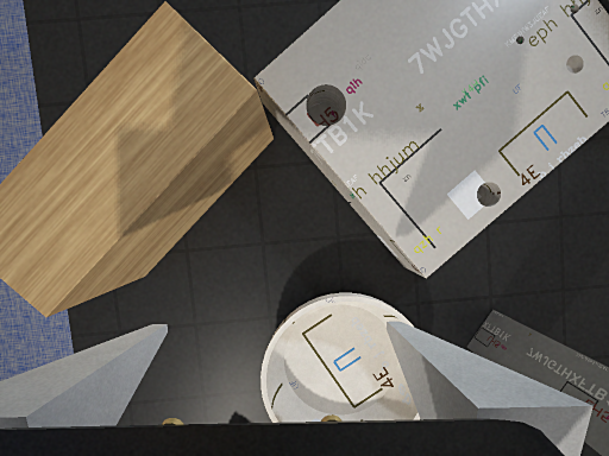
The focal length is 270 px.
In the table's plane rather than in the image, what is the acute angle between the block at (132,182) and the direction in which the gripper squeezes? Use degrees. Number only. 46
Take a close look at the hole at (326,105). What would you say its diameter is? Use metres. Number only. 0.024
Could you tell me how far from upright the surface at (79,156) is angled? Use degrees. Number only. 90
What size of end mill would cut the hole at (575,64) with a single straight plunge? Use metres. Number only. 0.011
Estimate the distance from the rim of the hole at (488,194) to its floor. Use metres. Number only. 0.013
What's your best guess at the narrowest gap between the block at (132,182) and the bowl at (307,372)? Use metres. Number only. 0.092
